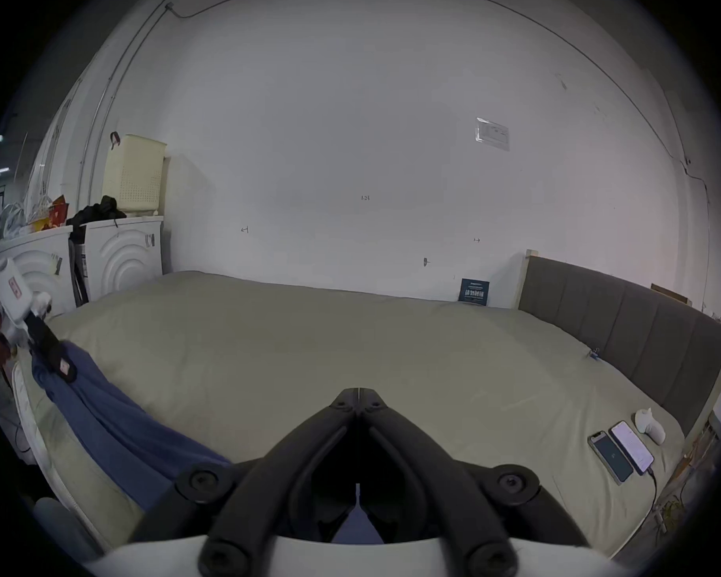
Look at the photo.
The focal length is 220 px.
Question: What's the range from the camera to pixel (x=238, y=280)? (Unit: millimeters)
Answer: 1072

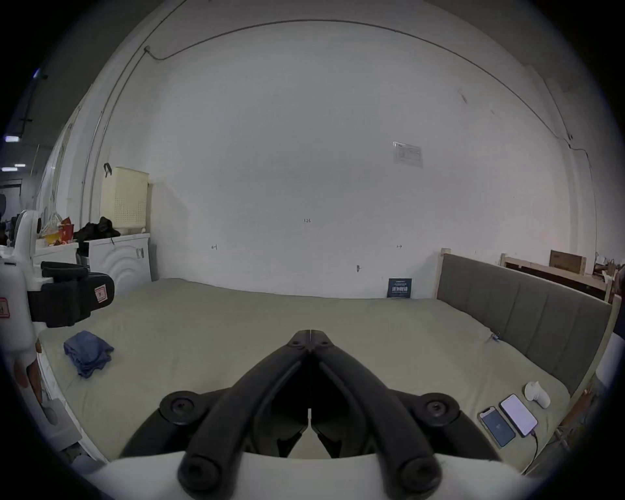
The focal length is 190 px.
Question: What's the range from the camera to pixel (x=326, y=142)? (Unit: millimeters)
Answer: 1071

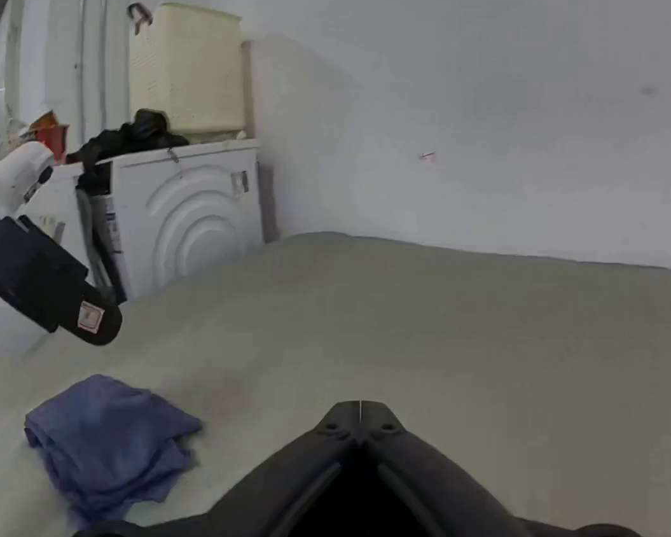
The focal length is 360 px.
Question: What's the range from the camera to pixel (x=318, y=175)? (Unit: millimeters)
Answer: 1264

